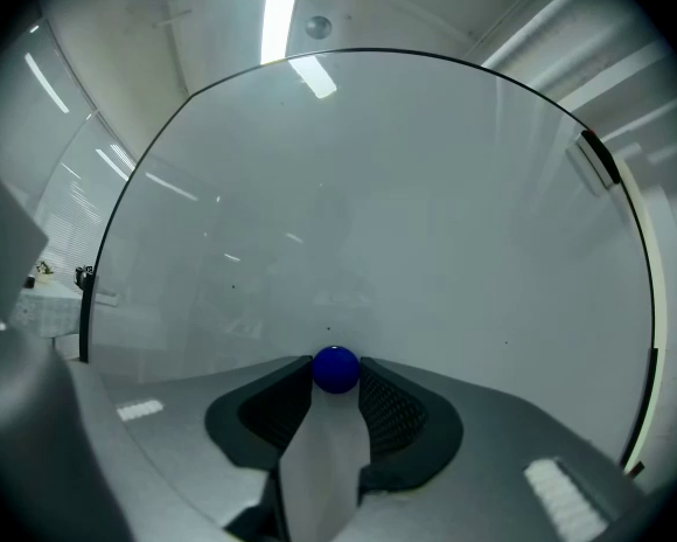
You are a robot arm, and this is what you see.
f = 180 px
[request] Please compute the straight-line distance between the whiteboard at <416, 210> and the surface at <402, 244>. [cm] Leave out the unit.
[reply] 3.2
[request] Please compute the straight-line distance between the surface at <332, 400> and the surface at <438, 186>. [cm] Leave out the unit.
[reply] 19.2
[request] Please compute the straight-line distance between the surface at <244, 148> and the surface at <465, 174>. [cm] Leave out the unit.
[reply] 23.9
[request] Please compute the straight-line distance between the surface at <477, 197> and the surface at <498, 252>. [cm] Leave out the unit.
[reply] 5.0
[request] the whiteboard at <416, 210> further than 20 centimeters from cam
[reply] no
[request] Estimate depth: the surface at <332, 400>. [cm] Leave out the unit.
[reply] 11.7
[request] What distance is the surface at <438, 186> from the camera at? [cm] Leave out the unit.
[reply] 12.9
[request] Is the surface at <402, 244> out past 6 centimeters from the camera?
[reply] yes
